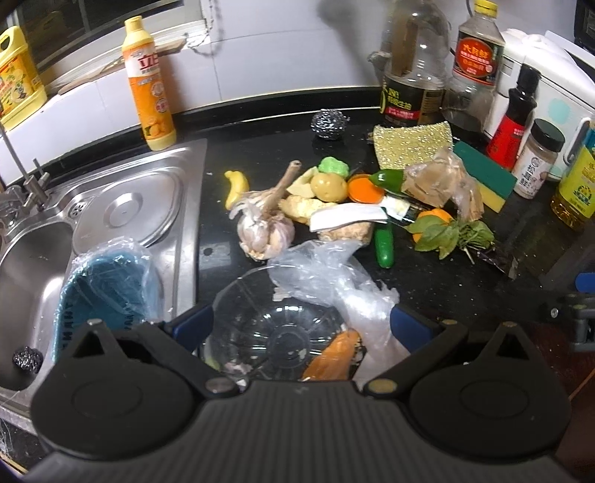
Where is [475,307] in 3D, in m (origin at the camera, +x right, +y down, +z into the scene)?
(0.175, 0.069, 0.232)

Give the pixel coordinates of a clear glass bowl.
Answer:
(276, 330)

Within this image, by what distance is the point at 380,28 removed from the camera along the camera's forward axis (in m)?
0.371

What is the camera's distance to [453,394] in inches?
1.97

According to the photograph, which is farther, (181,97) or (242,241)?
(181,97)

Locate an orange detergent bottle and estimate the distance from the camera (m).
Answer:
[151,81], 0.336 m

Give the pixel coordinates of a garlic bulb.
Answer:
(266,227)

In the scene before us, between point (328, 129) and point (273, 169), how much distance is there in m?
0.106

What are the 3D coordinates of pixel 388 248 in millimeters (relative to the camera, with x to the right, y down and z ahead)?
(86, 10, 265)

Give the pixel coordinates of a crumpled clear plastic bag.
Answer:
[327, 274]

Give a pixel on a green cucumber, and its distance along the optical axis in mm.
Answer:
(384, 245), 267 mm

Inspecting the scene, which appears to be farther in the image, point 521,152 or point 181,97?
point 181,97

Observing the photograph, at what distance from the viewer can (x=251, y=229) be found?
0.261 metres

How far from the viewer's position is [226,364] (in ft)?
0.699

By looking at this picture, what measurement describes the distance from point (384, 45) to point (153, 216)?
453 millimetres

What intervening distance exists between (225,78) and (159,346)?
0.467 m

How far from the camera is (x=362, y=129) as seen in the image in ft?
1.427

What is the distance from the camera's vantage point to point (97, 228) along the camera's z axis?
1.118 ft

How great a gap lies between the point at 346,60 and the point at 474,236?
1.232ft

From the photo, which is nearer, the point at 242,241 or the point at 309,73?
the point at 242,241

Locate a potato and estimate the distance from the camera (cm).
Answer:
(329, 185), 30.1 cm

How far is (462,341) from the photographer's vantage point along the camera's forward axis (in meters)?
0.077

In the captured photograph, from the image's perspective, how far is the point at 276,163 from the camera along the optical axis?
15.01 inches
